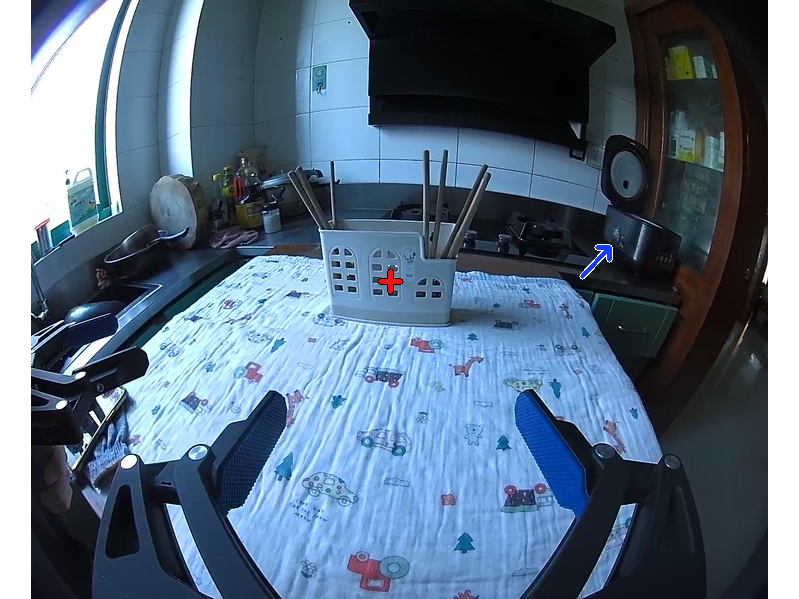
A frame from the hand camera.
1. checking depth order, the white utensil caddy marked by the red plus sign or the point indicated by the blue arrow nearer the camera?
The white utensil caddy marked by the red plus sign
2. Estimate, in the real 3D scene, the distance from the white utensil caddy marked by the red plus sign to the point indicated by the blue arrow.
925 millimetres
